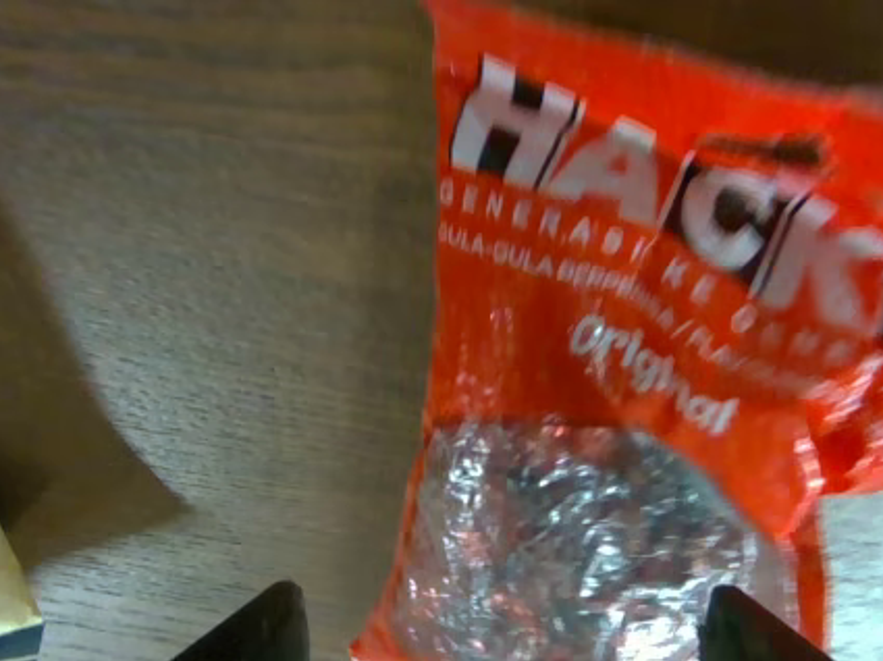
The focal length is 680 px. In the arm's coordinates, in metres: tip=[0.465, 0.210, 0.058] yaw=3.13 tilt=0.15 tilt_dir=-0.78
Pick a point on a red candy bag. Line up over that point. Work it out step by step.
Red candy bag: at (778, 287)
Where the gripper would land: (521, 493)
Offset right in the picture: about 0.042 m
Offset up in the picture: about 0.041 m
Picture right, in the arm's axes = (cos(yaw), sin(yaw)) = (cos(3.13), sin(3.13)) = (-1.000, 0.012)
Picture up, in the arm's axes = (-sin(yaw), cos(yaw)) = (-0.012, -1.000)
Move = offset right * picture right + offset up * picture up = 0.042 * (-1.000, 0.012) + 0.041 * (-0.012, -1.000) = (-0.042, -0.040) m
Target = tip + move = (0.465, 0.210) + (-0.042, -0.040) = (0.423, 0.170) m
Distance to move = sqrt((-0.042)^2 + (-0.040)^2) = 0.058 m
Lined up before moving (within 0.02 m)? 0.058 >= 0.02, so no
